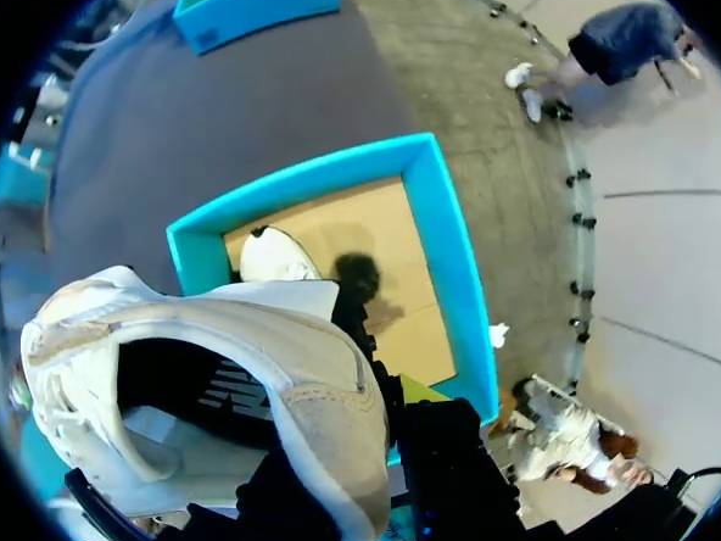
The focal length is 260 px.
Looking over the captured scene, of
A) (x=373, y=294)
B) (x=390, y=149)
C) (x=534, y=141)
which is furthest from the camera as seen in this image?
(x=534, y=141)

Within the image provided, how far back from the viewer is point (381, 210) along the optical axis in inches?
14.51

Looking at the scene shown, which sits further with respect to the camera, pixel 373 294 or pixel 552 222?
pixel 552 222

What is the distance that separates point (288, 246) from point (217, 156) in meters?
0.214

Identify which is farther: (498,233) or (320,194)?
(498,233)

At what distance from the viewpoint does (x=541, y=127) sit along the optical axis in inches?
46.00

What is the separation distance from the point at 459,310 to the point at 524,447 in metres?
1.357

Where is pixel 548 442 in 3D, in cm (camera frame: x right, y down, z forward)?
(104.3, 96.9, 90.0)

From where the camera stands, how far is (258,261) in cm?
30.0

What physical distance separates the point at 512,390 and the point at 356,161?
1745 mm

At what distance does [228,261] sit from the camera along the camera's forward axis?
0.355 metres

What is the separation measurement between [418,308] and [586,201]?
1.768 meters

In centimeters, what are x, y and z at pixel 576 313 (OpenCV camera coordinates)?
(154.6, 29.6, 134.0)

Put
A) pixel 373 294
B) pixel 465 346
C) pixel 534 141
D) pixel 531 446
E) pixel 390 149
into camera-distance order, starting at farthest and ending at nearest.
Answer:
pixel 534 141 > pixel 531 446 > pixel 373 294 > pixel 465 346 > pixel 390 149

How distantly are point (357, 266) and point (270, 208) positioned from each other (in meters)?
0.148

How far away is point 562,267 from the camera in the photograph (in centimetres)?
128.0

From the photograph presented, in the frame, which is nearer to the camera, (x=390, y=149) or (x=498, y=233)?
(x=390, y=149)

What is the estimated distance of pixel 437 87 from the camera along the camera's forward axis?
1.095 m

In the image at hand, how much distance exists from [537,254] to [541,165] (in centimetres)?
56.7

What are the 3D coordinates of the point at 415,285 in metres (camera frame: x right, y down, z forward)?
(0.085, 0.023, 0.386)

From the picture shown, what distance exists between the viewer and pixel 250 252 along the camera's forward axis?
301 mm

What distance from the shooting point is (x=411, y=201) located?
0.362 m

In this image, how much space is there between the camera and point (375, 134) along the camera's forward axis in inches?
14.28
